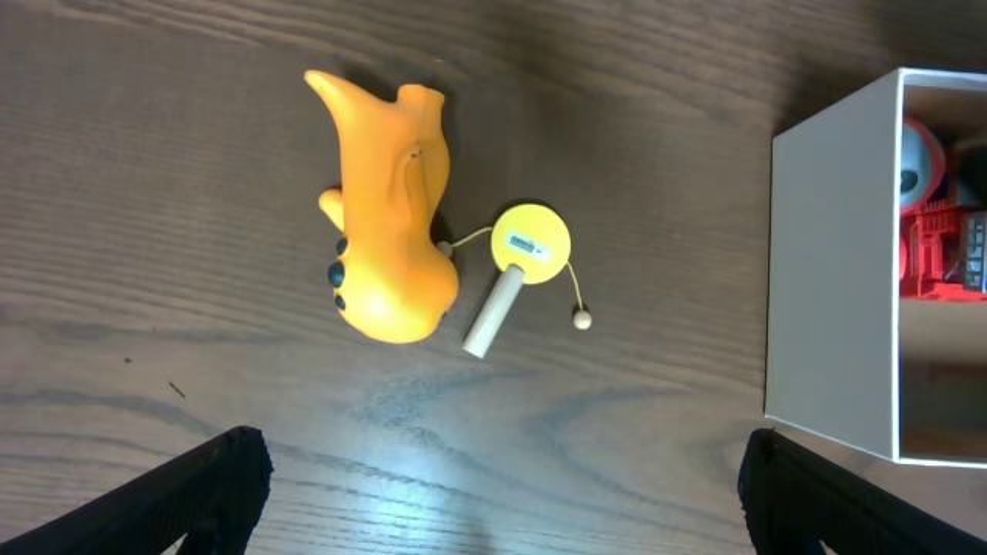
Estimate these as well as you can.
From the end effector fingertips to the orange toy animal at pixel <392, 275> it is 0.169 meters.
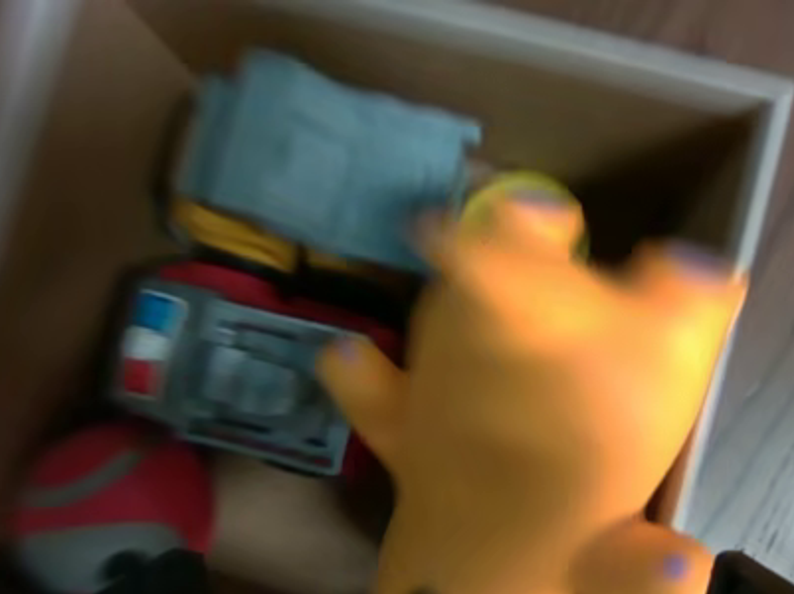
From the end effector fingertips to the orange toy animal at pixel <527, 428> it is 0.045 meters.
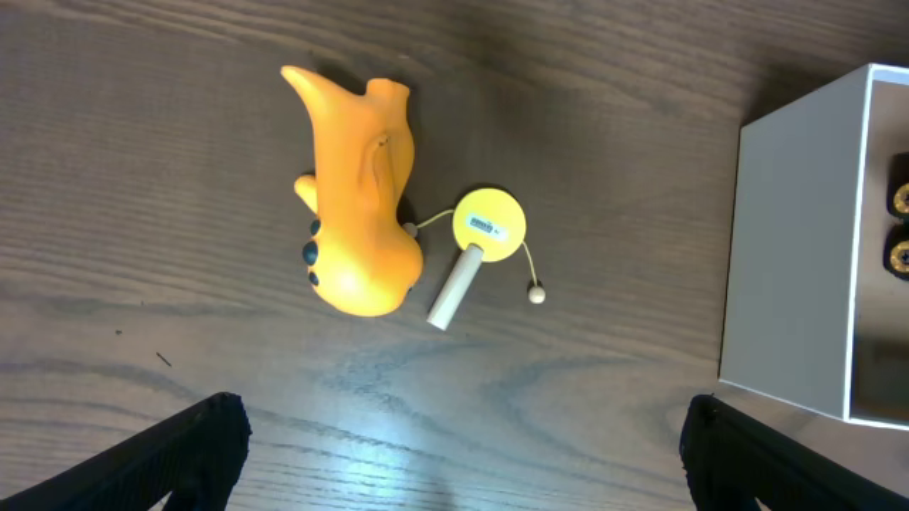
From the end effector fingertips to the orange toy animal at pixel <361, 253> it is 0.169 meters.
